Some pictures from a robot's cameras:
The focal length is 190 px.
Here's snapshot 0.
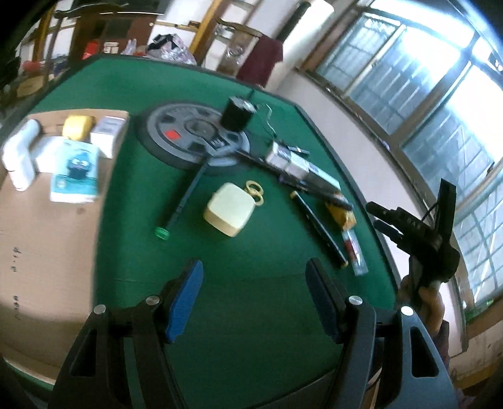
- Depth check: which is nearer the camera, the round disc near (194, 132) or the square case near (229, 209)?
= square case
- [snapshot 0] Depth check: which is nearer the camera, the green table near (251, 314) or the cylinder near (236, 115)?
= green table
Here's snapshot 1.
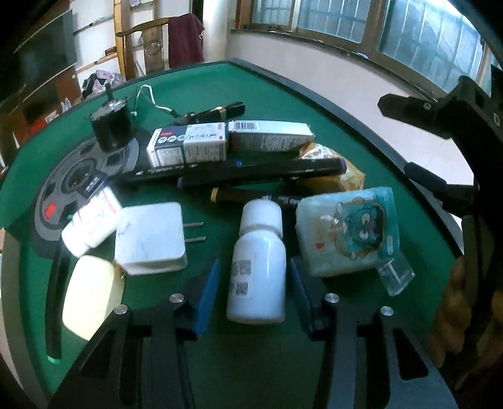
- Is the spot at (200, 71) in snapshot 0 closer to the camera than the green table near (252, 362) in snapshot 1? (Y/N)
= N
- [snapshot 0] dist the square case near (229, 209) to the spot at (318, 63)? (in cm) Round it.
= 213
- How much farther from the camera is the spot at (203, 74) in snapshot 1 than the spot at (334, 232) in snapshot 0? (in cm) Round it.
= 7
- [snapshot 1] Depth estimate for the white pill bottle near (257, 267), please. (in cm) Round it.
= 10
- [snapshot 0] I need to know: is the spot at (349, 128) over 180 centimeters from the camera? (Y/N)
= N
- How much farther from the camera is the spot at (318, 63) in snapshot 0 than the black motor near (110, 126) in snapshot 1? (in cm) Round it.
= 130
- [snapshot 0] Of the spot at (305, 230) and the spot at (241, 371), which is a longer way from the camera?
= spot at (305, 230)
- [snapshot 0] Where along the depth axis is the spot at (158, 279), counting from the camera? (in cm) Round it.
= 15
